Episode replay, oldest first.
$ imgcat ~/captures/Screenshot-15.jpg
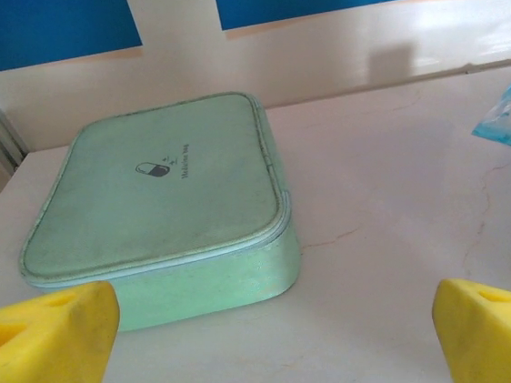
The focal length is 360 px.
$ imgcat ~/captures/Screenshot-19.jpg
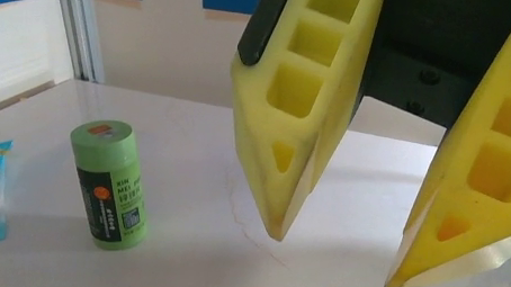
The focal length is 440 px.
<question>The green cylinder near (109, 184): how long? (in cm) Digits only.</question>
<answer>11</answer>
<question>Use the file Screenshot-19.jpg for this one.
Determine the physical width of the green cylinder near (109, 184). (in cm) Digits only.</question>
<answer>5</answer>
